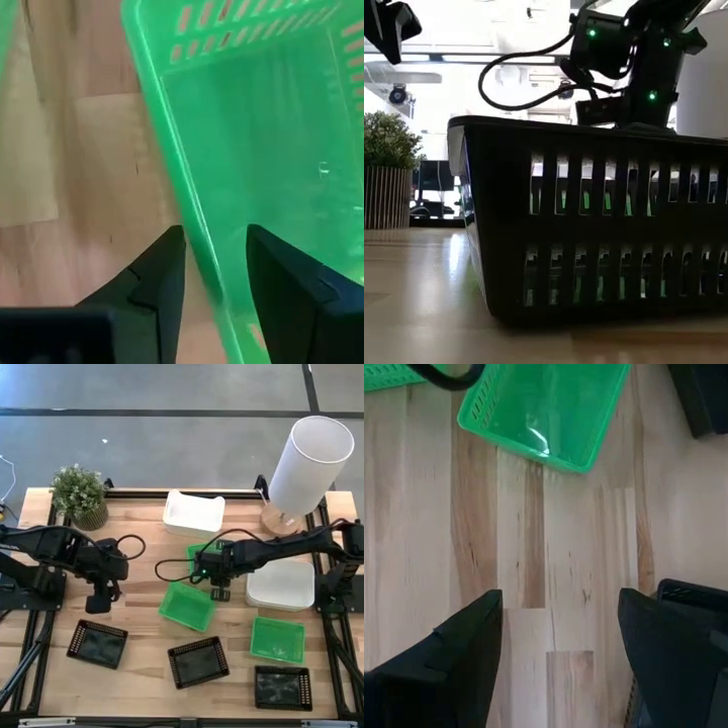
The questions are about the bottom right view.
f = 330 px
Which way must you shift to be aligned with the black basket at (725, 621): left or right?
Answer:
right
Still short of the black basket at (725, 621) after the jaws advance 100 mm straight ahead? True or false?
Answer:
true
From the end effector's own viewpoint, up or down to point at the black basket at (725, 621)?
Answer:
down
